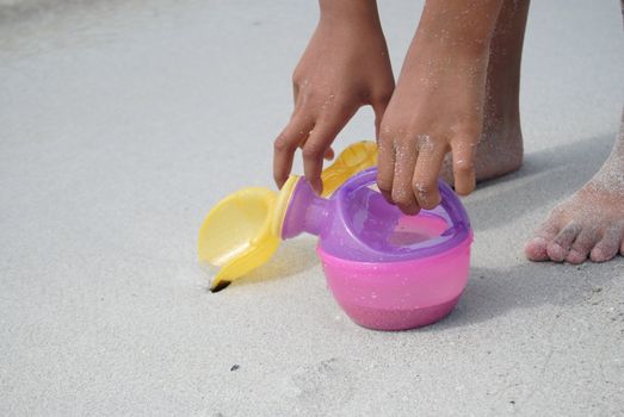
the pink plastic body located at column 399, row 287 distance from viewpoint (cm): 92.1
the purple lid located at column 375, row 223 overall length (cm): 13.4
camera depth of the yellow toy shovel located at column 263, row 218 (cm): 109.5
